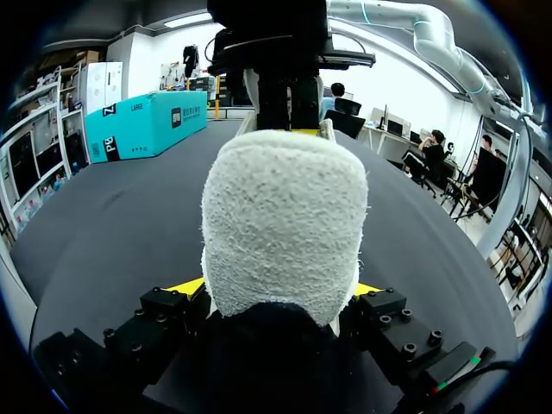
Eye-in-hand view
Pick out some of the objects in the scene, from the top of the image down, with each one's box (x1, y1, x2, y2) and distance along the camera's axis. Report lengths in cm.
1. black office chair: [335, 97, 361, 116]; 151.9 cm
2. black office chair: [324, 110, 366, 139]; 164.3 cm
3. computer monitor: [387, 120, 403, 136]; 256.9 cm
4. white desk: [357, 125, 459, 178]; 267.6 cm

